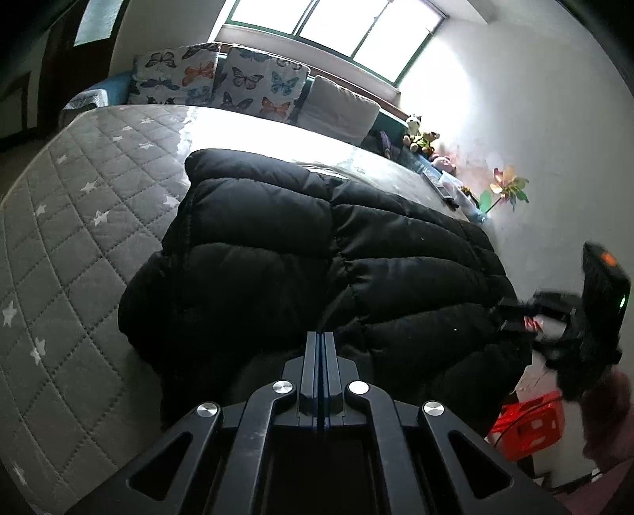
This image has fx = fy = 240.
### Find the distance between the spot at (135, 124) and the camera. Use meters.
Around 0.3 m

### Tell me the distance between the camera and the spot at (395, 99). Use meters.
Around 2.8 m

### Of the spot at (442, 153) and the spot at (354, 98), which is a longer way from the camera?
The spot at (442, 153)

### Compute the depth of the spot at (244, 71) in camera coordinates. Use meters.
Around 1.4 m

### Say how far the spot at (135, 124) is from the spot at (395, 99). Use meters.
Around 3.6 m

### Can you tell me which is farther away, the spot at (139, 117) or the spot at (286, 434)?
The spot at (139, 117)

